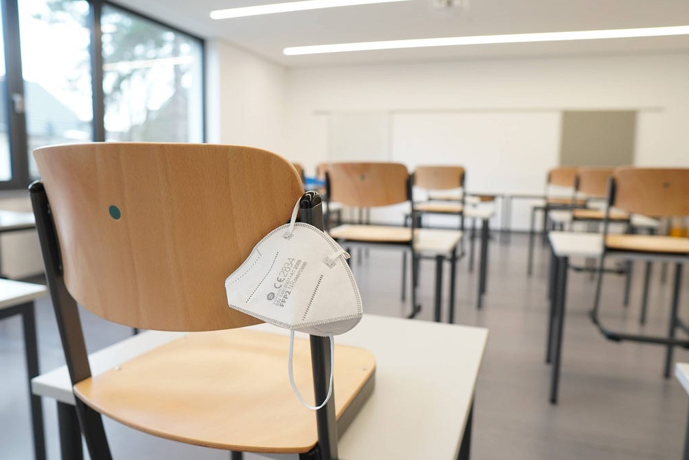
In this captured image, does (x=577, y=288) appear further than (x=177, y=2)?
No

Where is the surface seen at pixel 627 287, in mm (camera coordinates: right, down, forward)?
(1995, 405, 3259)

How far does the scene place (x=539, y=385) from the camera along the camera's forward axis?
202 cm

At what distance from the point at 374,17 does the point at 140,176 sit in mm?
5224

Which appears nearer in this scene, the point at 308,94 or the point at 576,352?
the point at 576,352

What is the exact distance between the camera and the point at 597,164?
680 cm

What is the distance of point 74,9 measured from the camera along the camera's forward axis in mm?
4281

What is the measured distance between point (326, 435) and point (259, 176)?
281 millimetres

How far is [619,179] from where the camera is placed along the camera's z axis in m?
1.91

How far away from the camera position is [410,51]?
22.0ft

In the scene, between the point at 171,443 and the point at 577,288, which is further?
the point at 577,288

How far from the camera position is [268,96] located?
750 centimetres

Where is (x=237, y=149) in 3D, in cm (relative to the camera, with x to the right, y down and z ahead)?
(-10, -8, 45)

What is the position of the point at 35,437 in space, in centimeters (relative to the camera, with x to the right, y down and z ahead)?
(-74, 50, 111)

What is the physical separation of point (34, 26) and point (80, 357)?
432cm

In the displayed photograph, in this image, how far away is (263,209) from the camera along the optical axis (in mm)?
468

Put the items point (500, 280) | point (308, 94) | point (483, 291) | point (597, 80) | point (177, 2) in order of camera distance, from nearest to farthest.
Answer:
point (483, 291) → point (500, 280) → point (177, 2) → point (597, 80) → point (308, 94)

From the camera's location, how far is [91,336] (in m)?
2.54

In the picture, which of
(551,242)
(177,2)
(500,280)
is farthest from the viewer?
(177,2)

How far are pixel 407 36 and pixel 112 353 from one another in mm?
5921

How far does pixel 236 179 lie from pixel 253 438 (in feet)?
0.95

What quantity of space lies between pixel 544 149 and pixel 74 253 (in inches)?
287

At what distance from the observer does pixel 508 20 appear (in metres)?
5.15
